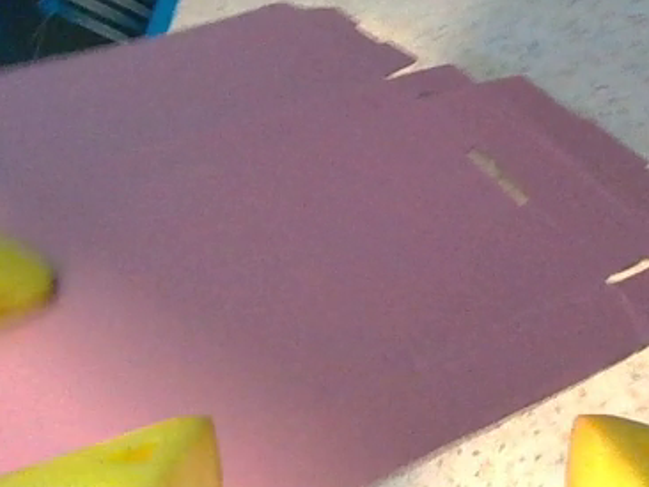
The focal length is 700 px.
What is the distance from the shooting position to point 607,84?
11.70 inches

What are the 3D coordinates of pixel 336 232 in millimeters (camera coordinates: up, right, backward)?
(4, 4, -245)

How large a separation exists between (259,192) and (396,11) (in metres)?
0.211

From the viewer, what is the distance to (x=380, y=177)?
26.7 centimetres

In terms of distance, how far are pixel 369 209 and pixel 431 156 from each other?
42 mm

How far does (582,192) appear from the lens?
0.840 ft

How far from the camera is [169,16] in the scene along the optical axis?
2.288 feet

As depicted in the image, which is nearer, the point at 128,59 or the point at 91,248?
the point at 91,248

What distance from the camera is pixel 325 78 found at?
33.1cm

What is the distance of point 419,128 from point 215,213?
0.311 ft

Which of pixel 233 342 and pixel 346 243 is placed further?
pixel 346 243

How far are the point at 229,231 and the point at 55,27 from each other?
0.526 meters

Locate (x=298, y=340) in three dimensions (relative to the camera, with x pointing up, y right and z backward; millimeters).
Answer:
(-29, -7, -211)

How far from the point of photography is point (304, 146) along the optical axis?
28.6cm

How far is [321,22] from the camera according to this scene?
1.269ft

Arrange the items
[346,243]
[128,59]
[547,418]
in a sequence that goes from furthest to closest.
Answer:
1. [128,59]
2. [547,418]
3. [346,243]

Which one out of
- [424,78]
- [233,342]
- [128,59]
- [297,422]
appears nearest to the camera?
[297,422]

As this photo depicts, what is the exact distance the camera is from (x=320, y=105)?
310 mm

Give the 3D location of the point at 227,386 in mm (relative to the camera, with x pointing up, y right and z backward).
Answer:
(-40, -27, -203)

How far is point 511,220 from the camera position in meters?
0.244

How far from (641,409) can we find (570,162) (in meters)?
0.098

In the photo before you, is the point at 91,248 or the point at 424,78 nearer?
the point at 91,248

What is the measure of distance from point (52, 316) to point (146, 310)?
29 mm
